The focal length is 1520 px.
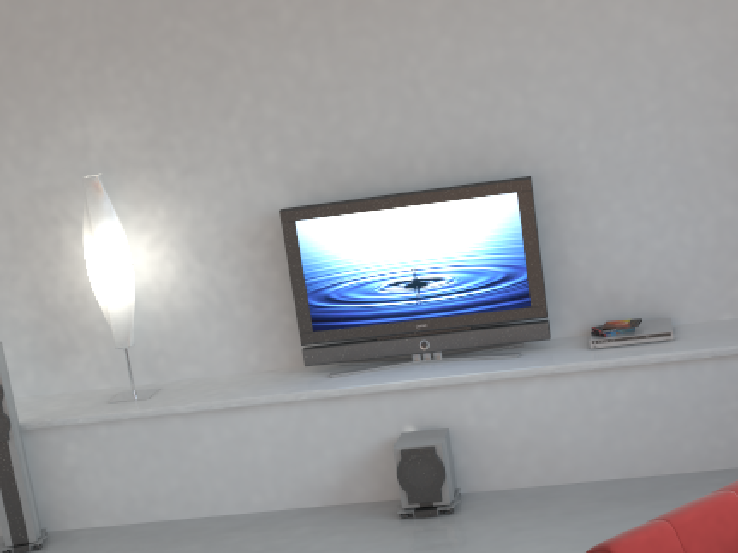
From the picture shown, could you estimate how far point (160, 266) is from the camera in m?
8.65

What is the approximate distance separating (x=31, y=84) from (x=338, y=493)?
9.35ft

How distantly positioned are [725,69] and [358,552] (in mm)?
3125

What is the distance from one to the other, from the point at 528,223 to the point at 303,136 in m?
1.34

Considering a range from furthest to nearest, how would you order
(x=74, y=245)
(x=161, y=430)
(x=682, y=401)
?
(x=74, y=245)
(x=161, y=430)
(x=682, y=401)

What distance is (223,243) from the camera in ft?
28.1

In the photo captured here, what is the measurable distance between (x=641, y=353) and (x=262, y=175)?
231 centimetres

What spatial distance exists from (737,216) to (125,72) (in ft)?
11.2

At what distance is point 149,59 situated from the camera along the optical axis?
845 cm

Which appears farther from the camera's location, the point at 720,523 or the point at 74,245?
the point at 74,245

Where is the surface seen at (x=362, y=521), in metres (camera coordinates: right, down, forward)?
(-0.04, 1.26, 7.75)

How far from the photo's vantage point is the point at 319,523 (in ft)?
25.7

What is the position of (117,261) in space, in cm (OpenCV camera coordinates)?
(-137, -8, 831)

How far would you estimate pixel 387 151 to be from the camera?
8316mm

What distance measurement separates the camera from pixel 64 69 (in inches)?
336

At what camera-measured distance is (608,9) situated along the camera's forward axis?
7992 millimetres

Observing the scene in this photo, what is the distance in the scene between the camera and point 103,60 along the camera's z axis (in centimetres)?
849

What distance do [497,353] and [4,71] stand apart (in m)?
3.16

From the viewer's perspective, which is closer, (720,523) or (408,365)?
(720,523)

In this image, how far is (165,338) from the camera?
8.73 meters

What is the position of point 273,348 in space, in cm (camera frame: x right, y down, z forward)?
(-54, 41, 863)

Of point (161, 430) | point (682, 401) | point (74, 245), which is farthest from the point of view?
point (74, 245)
